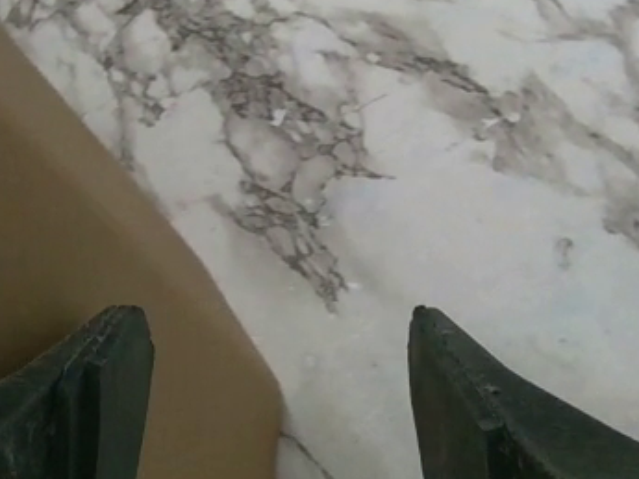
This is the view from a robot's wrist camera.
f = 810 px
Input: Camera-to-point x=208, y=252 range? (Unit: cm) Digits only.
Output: 31.3
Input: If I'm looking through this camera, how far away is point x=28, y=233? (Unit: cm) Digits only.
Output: 14.5
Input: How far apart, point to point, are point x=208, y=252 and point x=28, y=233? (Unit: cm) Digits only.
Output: 16.8
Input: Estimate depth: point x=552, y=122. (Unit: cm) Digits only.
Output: 30.7
